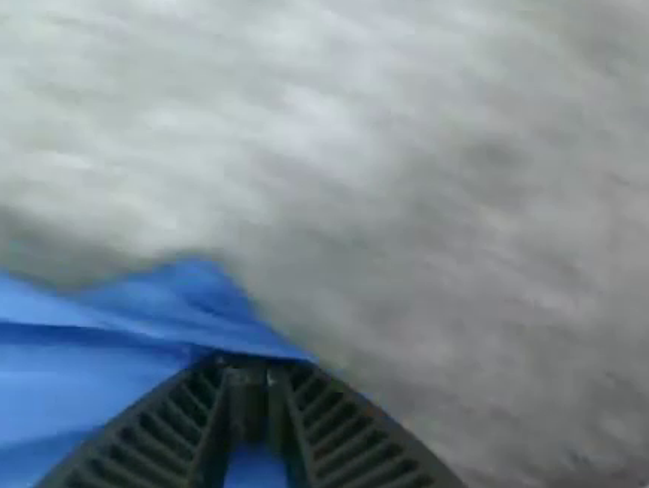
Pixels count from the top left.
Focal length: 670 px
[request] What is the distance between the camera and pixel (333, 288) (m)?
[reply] 0.123m
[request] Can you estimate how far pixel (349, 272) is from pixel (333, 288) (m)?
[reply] 0.004m
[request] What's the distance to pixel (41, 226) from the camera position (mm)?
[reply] 116mm
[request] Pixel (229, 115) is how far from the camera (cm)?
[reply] 11.6cm
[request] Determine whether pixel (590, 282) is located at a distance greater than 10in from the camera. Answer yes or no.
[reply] no
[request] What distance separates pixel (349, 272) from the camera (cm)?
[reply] 12.2cm
